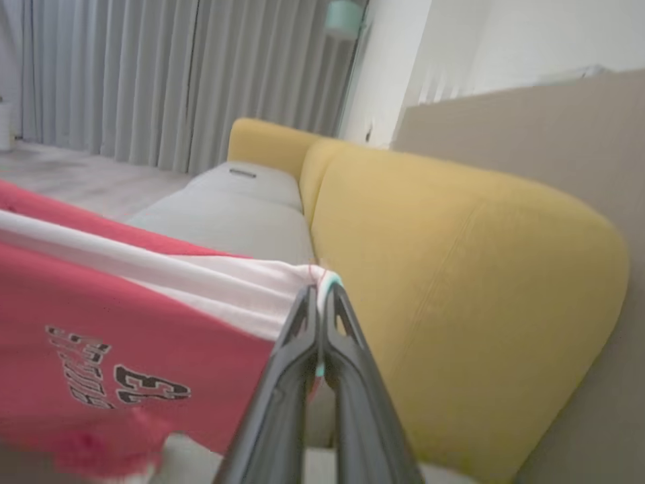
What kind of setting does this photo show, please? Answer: An indoor living area
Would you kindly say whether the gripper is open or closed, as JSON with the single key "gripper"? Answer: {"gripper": "closed"}
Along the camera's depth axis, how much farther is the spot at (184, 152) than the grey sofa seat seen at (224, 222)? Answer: The depth gap between the grey sofa seat seen at (224, 222) and the farther spot at (184, 152) is 2.46 metres.
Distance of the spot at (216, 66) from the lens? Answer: The depth of the spot at (216, 66) is 3.25 metres.
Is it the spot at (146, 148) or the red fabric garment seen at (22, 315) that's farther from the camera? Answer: For the spot at (146, 148) versus the red fabric garment seen at (22, 315), the deeper object is the spot at (146, 148).
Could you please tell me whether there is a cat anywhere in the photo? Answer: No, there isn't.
